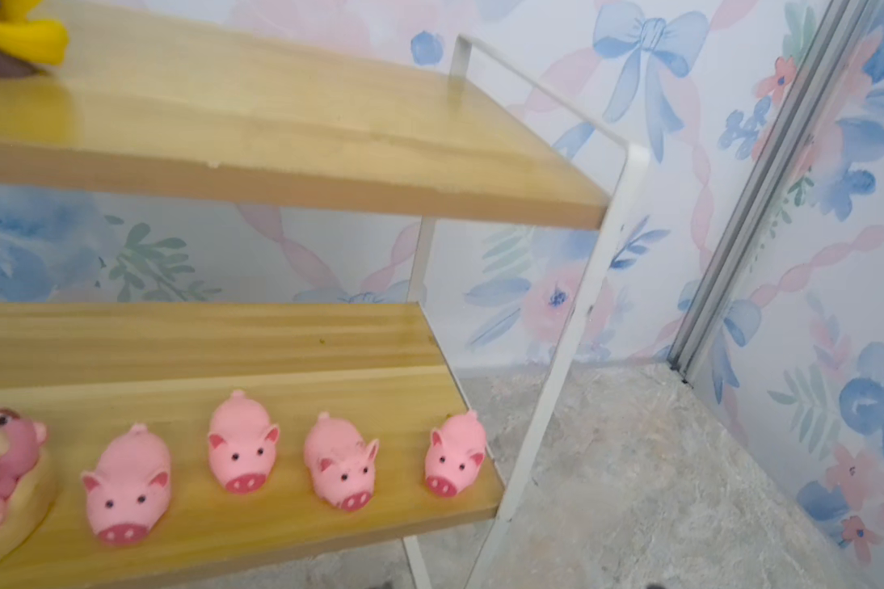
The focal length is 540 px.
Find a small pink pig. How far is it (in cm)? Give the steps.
Position in the image: (128, 482)
Edges: (98, 459), (161, 517)
Apparent size = sqrt((161 - 98)**2 + (517 - 459)**2) = 86 px
Real size ~ 3.6 cm
Distance = focal length * real size / apparent size = 540 * 3.6 / 86 = 22.6 cm
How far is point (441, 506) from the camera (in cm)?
29.9
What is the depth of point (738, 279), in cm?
79.4
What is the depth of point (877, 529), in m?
0.629
